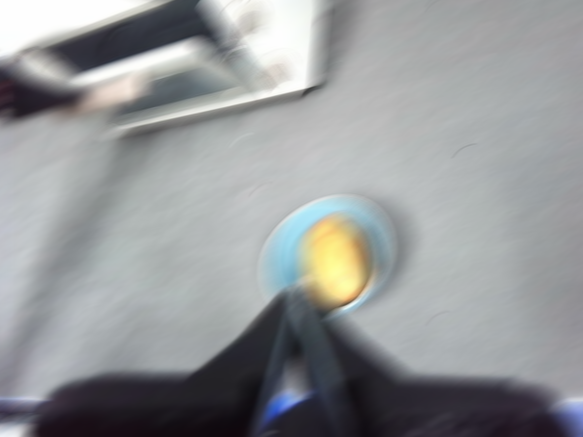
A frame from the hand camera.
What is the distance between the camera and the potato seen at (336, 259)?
37.9 cm.
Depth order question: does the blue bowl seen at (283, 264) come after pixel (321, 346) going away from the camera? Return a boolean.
True
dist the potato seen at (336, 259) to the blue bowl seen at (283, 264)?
6.7 cm.
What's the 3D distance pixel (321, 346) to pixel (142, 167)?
61.5 cm.
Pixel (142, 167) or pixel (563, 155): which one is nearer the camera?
Pixel (563, 155).
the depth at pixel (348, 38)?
59.3 cm.
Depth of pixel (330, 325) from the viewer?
10.1 cm.
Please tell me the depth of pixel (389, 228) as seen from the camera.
43.8 cm.
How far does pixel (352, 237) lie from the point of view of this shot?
39.2 cm.
